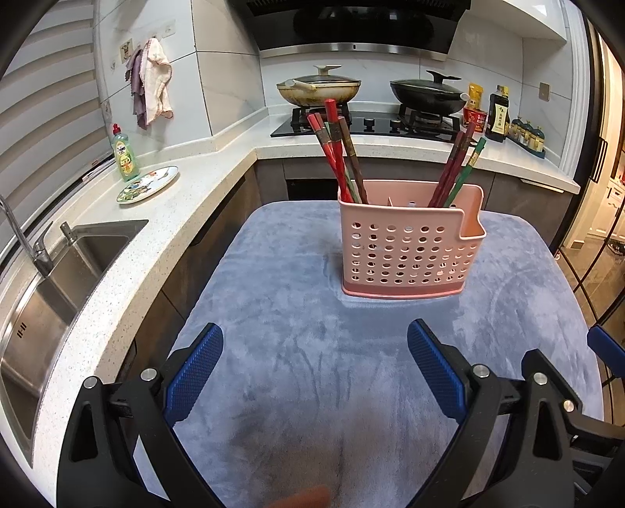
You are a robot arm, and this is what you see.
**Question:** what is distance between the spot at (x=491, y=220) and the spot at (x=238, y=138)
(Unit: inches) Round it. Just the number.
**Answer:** 33

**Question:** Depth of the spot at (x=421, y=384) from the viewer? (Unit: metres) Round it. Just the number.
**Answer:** 0.22

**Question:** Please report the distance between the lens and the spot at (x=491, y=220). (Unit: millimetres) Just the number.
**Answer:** 422

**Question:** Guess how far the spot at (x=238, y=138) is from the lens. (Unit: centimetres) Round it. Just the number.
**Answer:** 79

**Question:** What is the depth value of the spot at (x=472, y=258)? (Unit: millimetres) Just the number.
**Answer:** 264

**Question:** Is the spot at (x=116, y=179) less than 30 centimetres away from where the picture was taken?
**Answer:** nope

